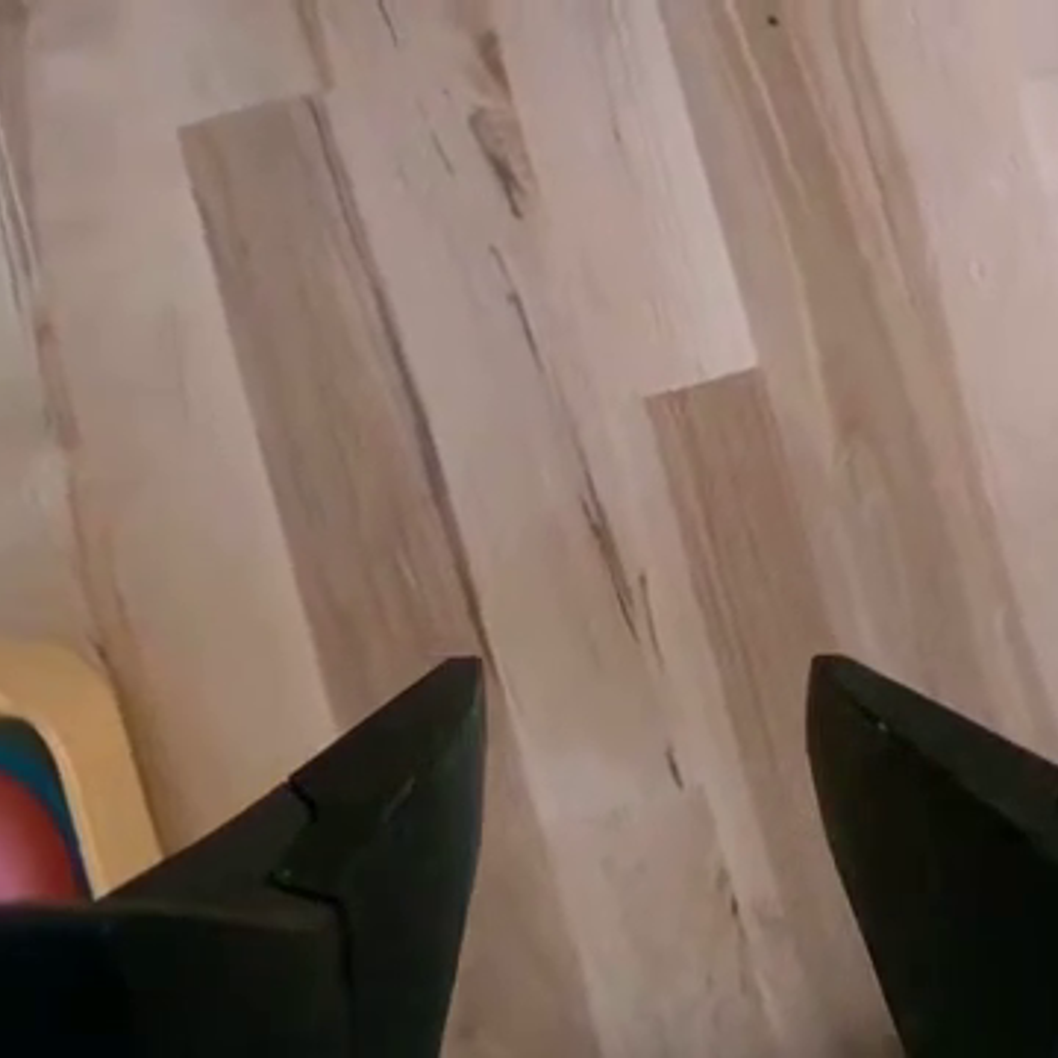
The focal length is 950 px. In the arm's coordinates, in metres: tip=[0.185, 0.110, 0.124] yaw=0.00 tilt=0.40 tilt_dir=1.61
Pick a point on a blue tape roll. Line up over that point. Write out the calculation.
Blue tape roll: pixel (1, 745)
Spot straight below the gripper: (619, 622)
Offset right in the picture ≈ -0.138 m
Offset up in the picture ≈ -0.025 m
Picture right, in the arm's axes = (cos(yaw), sin(yaw)) = (cos(0.00), sin(0.00)) = (1.000, 0.000)
Picture up, in the arm's axes = (-sin(yaw), cos(yaw)) = (0.000, 1.000)
Move = offset right × picture right + offset up × picture up = -0.138 × (1.000, 0.000) + (-0.025) × (0.000, 1.000) = (-0.138, -0.025) m
Target = tip + move = (0.185, 0.110) + (-0.138, -0.025) = (0.047, 0.085) m
Distance to move = √((-0.138)² + (-0.025)²) = 0.140 m
Lined up to begin with (within 0.02 m)? 0.140 ≥ 0.02, so no
